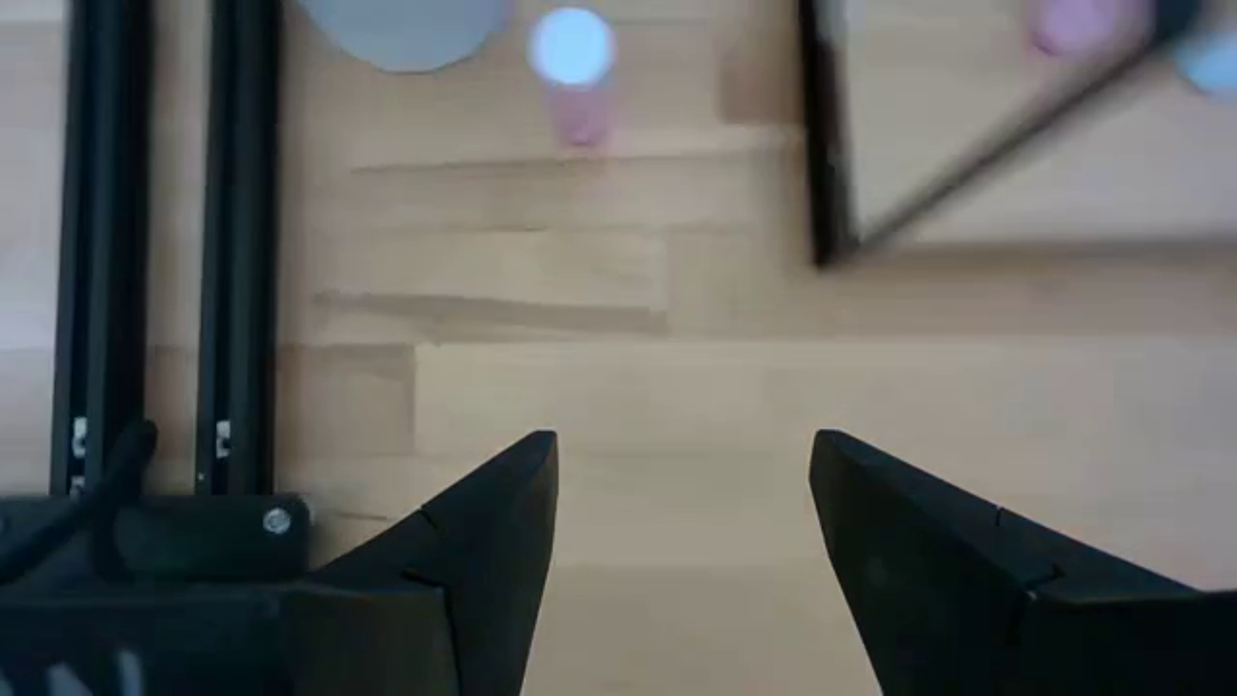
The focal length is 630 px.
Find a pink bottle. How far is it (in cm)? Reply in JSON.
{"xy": [573, 37], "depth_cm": 21.2}
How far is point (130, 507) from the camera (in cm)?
23.6
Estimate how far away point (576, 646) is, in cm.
26.3
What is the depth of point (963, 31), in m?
0.231
